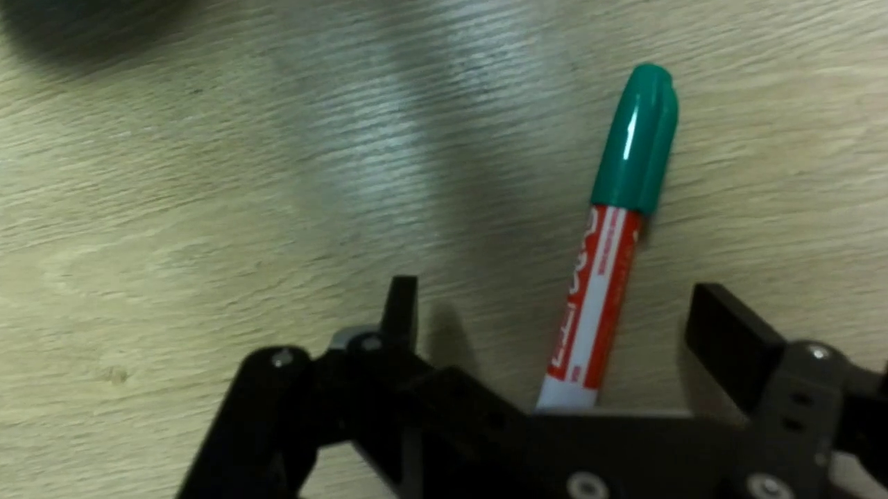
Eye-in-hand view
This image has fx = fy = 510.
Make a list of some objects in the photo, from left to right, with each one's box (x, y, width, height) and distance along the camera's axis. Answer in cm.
1. dark round object: [0, 0, 191, 59], 20.7 cm
2. green and red marker: [537, 64, 141, 346], 16.9 cm

